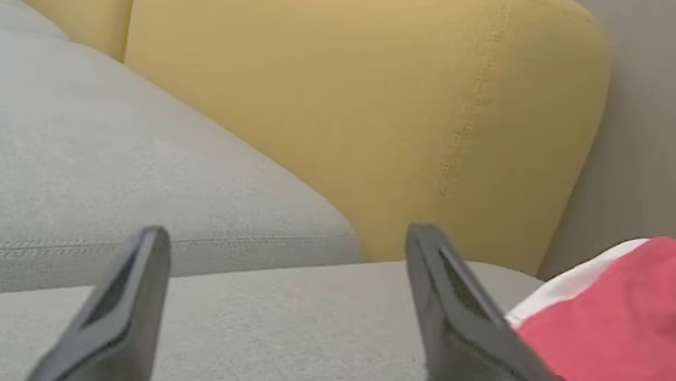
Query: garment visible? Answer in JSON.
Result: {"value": true}
